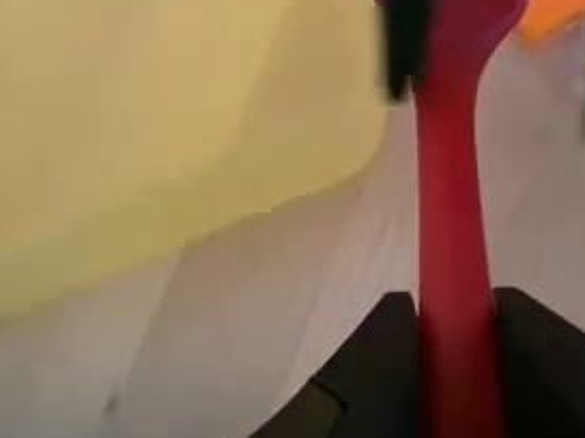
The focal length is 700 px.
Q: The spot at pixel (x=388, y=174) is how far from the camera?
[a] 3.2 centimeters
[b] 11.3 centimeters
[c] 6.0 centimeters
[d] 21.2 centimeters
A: d
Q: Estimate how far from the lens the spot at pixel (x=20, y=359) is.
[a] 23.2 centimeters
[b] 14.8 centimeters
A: a
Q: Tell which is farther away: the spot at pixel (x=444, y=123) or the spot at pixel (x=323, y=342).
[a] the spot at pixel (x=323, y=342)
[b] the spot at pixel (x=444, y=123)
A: a
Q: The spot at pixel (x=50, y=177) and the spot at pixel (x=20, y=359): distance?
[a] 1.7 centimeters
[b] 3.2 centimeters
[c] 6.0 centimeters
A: c
